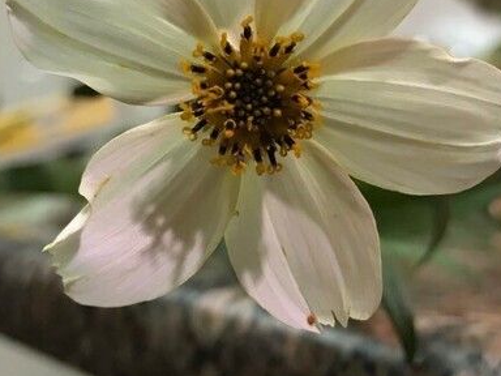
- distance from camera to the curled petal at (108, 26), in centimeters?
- Approximately 19.6 centimeters.
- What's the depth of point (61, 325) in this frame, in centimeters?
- Close to 32.9 centimeters.
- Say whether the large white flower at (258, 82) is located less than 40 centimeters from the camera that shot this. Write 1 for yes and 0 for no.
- 1
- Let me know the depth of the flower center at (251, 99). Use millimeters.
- It's roughly 198 millimeters from the lens.
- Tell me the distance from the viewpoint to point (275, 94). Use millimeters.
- Estimated at 197 millimeters.
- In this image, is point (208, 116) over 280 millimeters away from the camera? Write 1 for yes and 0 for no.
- 0
